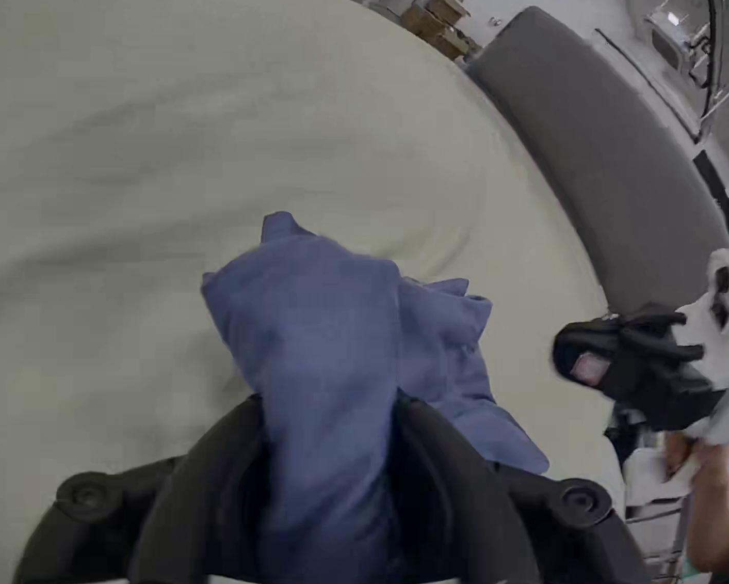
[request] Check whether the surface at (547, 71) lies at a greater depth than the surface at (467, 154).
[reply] yes
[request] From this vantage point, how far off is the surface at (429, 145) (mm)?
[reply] 394 millimetres
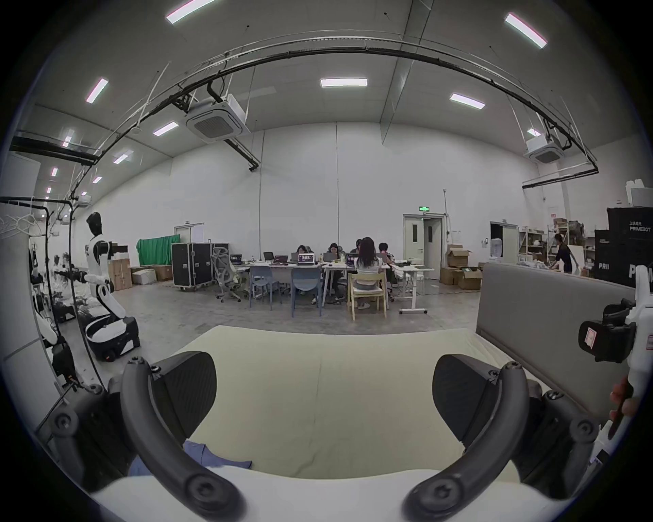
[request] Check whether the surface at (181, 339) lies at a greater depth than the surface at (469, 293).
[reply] no
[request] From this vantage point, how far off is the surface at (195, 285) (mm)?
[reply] 4363 millimetres
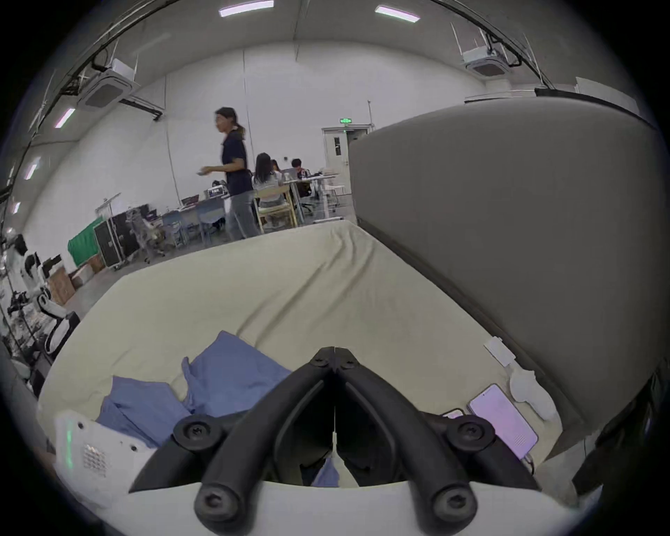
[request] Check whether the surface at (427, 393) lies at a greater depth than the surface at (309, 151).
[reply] no
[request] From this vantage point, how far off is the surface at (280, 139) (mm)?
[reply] 4345 millimetres
